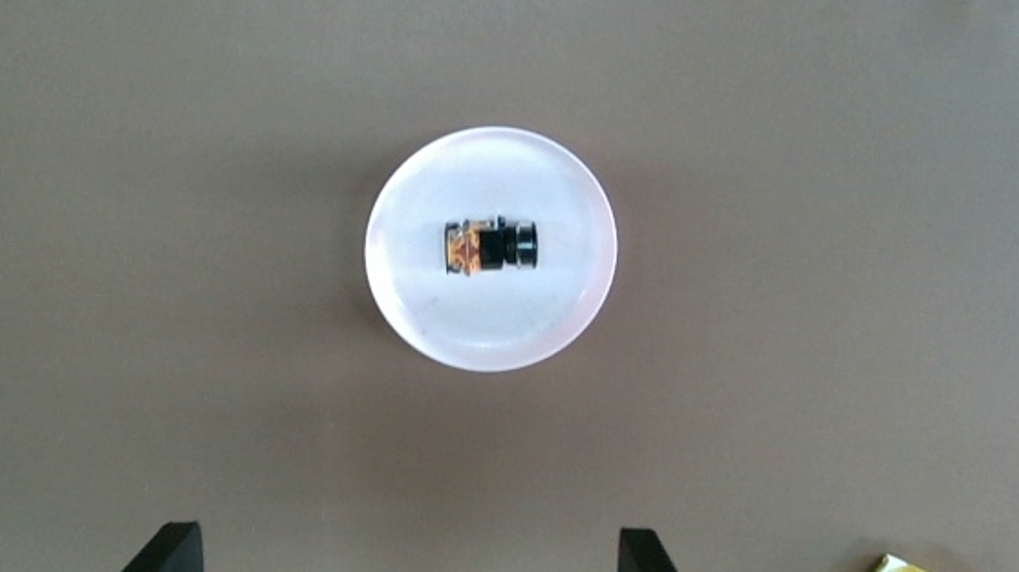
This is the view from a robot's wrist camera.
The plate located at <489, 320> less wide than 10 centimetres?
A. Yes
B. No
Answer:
B
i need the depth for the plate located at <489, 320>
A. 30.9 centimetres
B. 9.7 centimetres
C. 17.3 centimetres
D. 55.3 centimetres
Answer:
D
